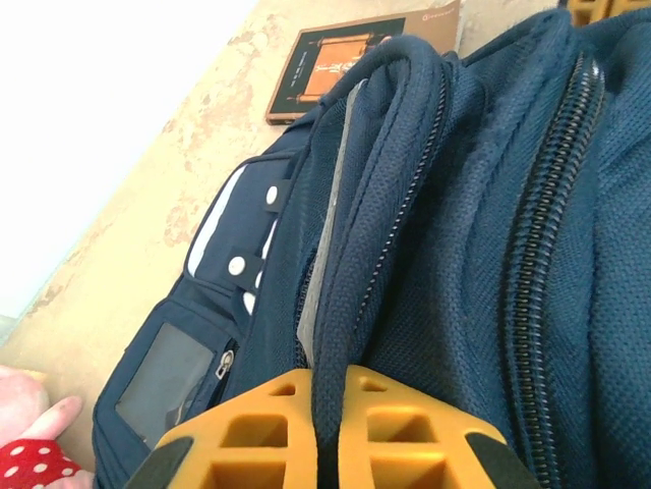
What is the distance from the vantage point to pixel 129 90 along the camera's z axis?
543mm

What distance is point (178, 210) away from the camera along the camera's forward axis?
475mm

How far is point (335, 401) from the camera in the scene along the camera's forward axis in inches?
2.67

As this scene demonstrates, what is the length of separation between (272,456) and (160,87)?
2.045ft

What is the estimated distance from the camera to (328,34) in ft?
1.640

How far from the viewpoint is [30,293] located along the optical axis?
50.3 centimetres

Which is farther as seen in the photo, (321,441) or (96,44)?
(96,44)

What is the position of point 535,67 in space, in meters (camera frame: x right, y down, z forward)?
(0.048, -0.040, 0.089)

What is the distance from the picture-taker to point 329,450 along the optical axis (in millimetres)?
66

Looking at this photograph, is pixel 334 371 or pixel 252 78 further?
pixel 252 78

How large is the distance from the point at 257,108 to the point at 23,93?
0.869ft

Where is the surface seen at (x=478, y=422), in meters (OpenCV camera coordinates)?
(0.026, 0.029, 0.065)

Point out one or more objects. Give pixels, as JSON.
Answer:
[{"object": "backpack", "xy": [488, 225]}]

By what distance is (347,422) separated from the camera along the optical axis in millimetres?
66

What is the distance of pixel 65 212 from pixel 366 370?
0.563 m

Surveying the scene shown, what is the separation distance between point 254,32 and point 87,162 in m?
0.302

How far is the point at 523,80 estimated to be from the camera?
8.9 centimetres
